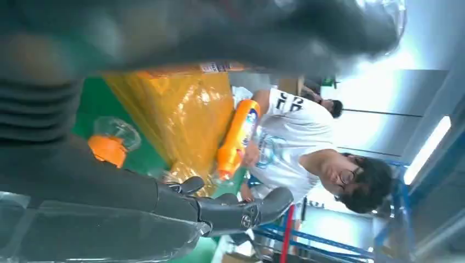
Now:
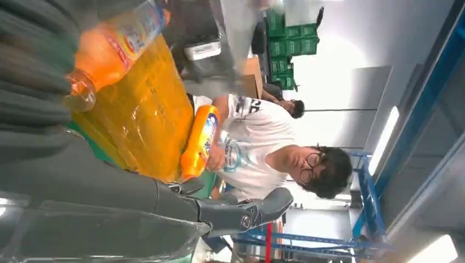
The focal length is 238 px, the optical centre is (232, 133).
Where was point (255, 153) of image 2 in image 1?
[289, 152]
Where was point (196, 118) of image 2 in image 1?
[237, 112]
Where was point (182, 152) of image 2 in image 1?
[220, 145]
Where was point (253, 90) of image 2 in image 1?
[293, 85]
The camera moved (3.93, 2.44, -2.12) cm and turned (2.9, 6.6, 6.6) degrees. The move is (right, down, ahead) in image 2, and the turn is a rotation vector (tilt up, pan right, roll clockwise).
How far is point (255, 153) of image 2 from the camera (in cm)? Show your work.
In image 1: (289, 152)
Lens distortion: small
Corrected for the turn = (289, 152) rotated by (-2.9, -6.6, -6.6) degrees = (263, 159)
Parallax in x = 263 - 255 = 8 px, too small to triangulate
Depth by eye ≈ 111.2 cm
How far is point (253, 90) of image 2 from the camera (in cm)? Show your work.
In image 1: (293, 85)
Lens distortion: small
Corrected for the turn = (293, 85) rotated by (-2.9, -6.6, -6.6) degrees = (259, 93)
Parallax in x = 259 - 253 = 6 px, too small to triangulate
Depth by eye ≈ 154.1 cm
